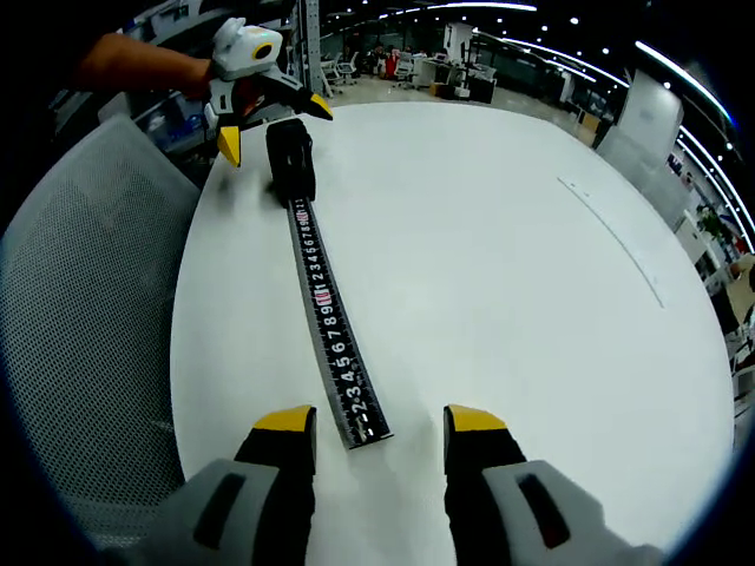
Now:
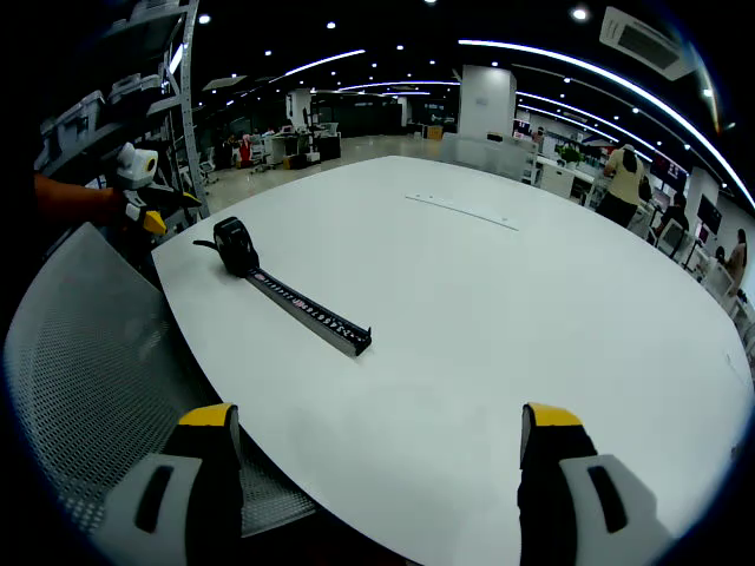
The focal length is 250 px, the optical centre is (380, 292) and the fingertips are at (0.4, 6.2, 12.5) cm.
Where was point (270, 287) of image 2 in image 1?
[302, 235]
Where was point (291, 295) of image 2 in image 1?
[317, 257]
